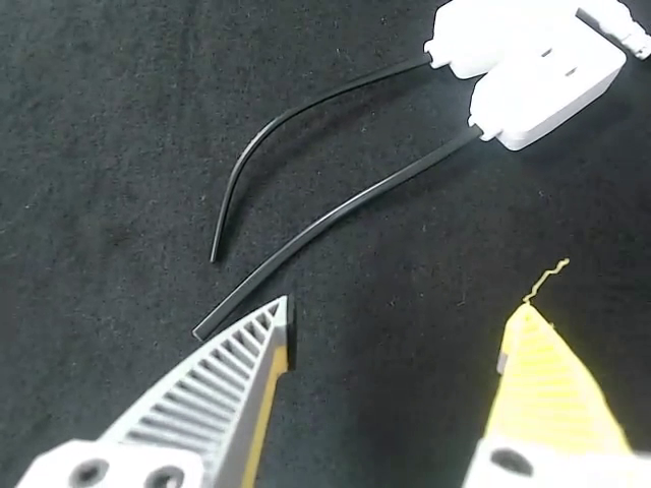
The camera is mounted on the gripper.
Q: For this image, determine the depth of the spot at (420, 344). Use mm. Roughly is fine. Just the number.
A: 164
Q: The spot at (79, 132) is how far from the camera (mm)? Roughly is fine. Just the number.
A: 216
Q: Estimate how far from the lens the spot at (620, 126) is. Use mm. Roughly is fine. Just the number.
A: 184
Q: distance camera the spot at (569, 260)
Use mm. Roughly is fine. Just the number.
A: 168
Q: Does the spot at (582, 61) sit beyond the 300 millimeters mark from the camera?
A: no
